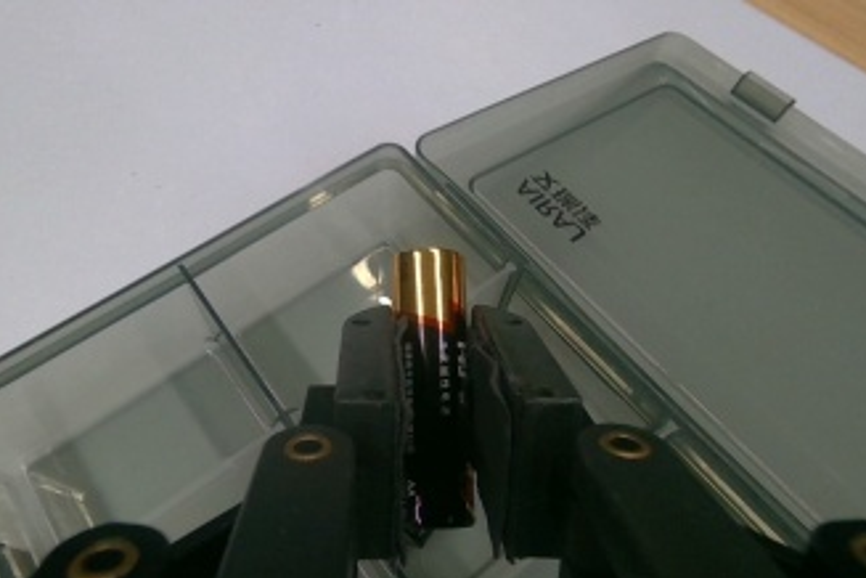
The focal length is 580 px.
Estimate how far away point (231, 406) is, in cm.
16.2
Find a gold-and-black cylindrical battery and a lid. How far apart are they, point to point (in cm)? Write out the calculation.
Gold-and-black cylindrical battery: pixel (427, 298), depth ≈ 9.5 cm
Lid: pixel (695, 218), depth ≈ 19.2 cm
Offset across the image ≈ 10.2 cm
Depth offset = 19.2 - 9.5 = 9.7 cm
Total distance = sqrt(offset across the image^2 + depth offset^2) = sqrt(10.2^2 + 9.7^2) = 14.1 cm
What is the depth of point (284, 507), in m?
0.059
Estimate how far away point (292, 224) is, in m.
0.149
